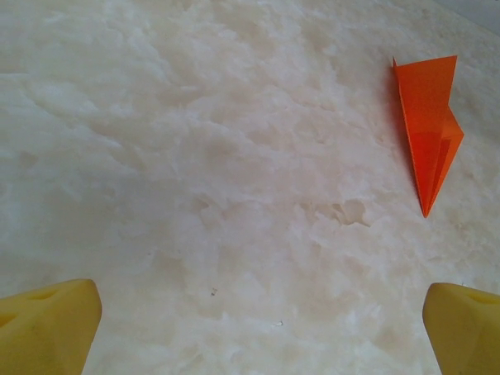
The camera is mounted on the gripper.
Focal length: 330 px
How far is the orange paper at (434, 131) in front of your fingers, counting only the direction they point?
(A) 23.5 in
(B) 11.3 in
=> B
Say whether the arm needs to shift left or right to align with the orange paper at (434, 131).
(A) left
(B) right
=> B
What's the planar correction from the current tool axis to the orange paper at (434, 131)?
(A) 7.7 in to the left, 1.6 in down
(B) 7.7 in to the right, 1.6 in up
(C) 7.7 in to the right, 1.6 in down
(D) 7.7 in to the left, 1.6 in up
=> C
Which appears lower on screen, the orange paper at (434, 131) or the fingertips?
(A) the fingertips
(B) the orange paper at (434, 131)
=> A
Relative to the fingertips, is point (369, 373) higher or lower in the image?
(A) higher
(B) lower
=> B
